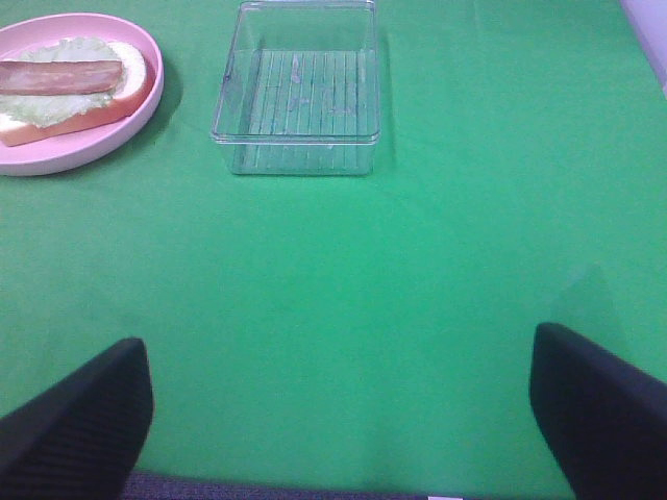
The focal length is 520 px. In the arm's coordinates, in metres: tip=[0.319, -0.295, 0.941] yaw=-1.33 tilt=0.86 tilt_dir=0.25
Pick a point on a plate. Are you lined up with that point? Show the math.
Plate: pixel (95, 156)
Going straight down, the gripper lands at: (331, 460)
Error right in the picture: about -0.197 m
Error up in the picture: about 0.240 m
Picture right, in the arm's axes = (cos(yaw), sin(yaw)) = (cos(-1.33), sin(-1.33)) = (0.238, -0.971)
Picture up, in the arm's axes = (-sin(yaw), cos(yaw)) = (0.971, 0.238)
Move = error right * picture right + error up * picture up = -0.197 * (0.238, -0.971) + 0.240 * (0.971, 0.238) = (0.186, 0.248) m
New position = tip + move = (0.319, -0.295) + (0.186, 0.248) = (0.505, -0.047) m
Distance to move = sqrt(0.186^2 + 0.248^2) = 0.310 m
Lined up (within 0.02 m)? 0.310 >= 0.02, so no
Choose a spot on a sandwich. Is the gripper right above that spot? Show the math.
Sandwich: pixel (63, 99)
Going straight down, the gripper lands at: (331, 460)
Error right in the picture: about -0.233 m
Error up in the picture: about 0.295 m
Picture right, in the arm's axes = (cos(yaw), sin(yaw)) = (cos(-1.33), sin(-1.33)) = (0.238, -0.971)
Picture up, in the arm's axes = (-sin(yaw), cos(yaw)) = (0.971, 0.238)
Move = error right * picture right + error up * picture up = -0.233 * (0.238, -0.971) + 0.295 * (0.971, 0.238) = (0.231, 0.296) m
New position = tip + move = (0.319, -0.295) + (0.231, 0.296) = (0.550, 0.001) m
Distance to move = sqrt(0.231^2 + 0.296^2) = 0.375 m
Lined up (within 0.02 m)? 0.375 >= 0.02, so no
